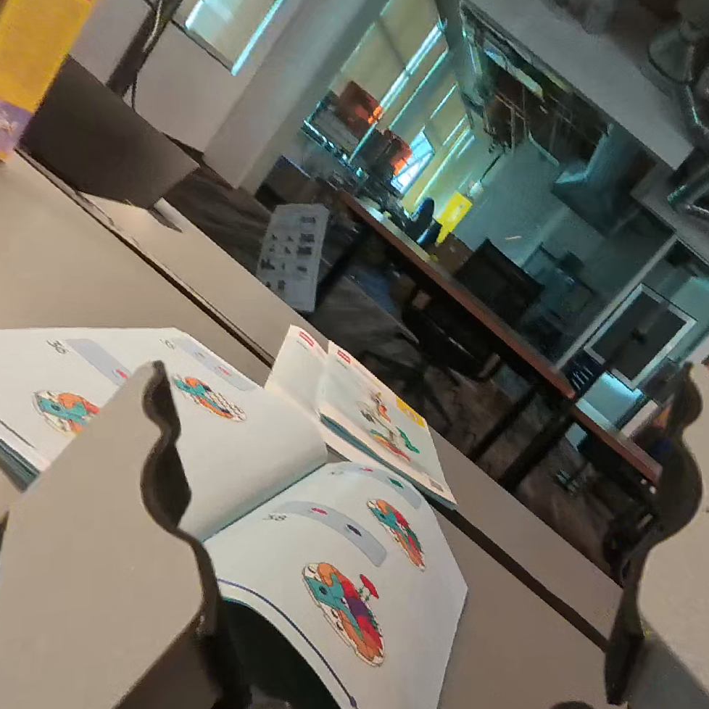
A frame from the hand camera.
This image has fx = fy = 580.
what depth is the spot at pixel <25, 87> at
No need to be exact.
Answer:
It's roughly 0.42 meters from the lens.
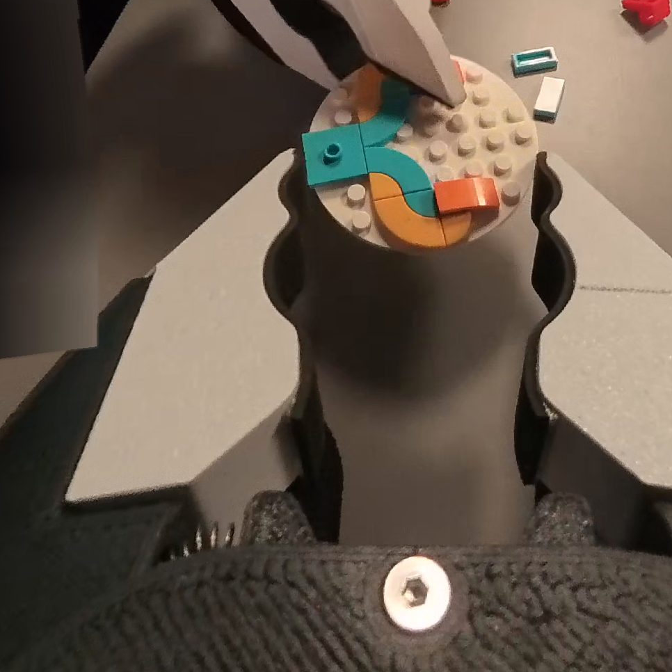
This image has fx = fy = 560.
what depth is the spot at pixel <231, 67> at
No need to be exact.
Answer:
It's roughly 0.23 meters from the lens.
